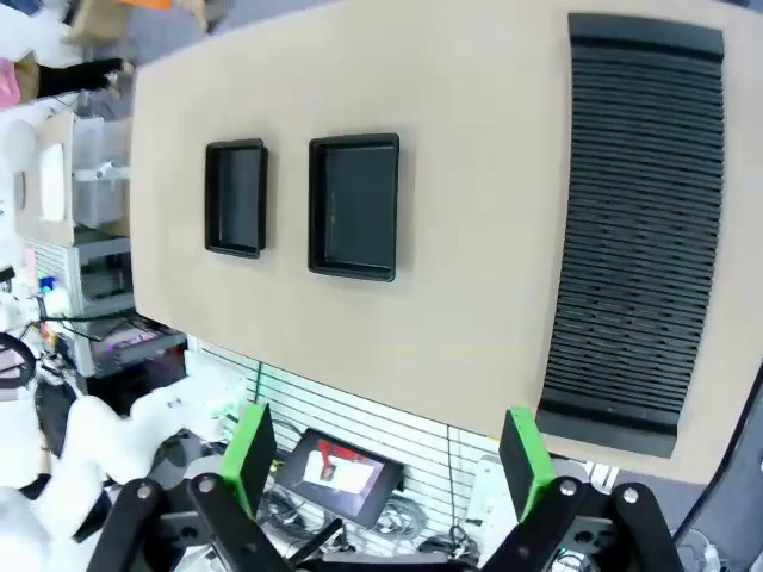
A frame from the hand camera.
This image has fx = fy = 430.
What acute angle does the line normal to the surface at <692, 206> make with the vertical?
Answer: ~2 degrees
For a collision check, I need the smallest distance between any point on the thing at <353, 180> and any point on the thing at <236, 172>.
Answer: ~0.091 m
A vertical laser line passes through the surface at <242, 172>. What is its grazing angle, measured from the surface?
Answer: ~89 degrees
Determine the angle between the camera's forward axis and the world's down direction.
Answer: ~31 degrees
